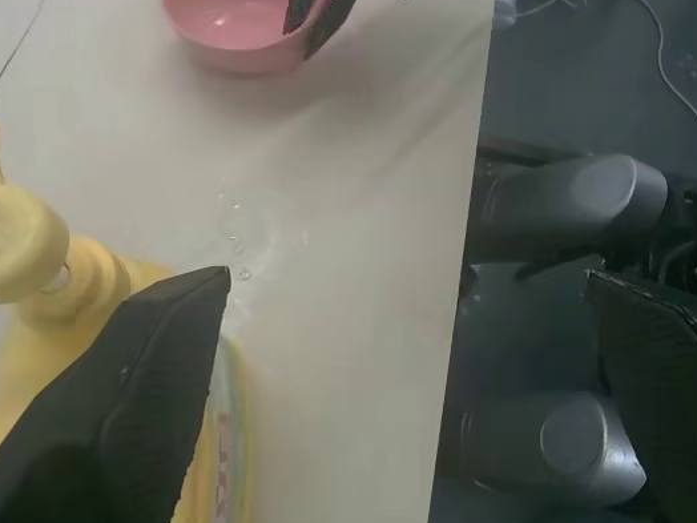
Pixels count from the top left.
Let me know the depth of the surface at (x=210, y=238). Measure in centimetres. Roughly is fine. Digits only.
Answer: 37
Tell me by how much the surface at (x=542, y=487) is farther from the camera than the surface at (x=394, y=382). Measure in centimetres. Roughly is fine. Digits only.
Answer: 10
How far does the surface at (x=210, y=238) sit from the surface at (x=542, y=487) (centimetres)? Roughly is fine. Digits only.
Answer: 33
